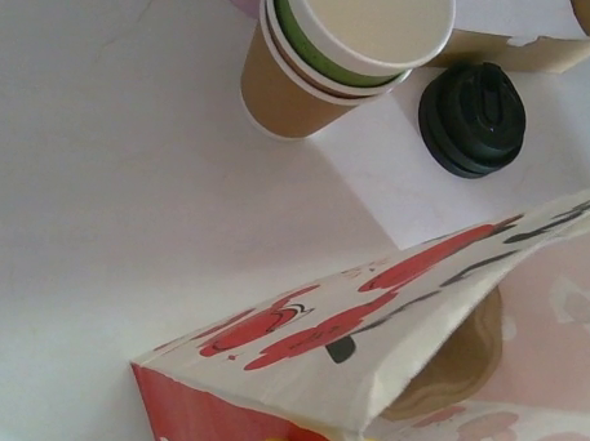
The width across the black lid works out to 0.09 m.
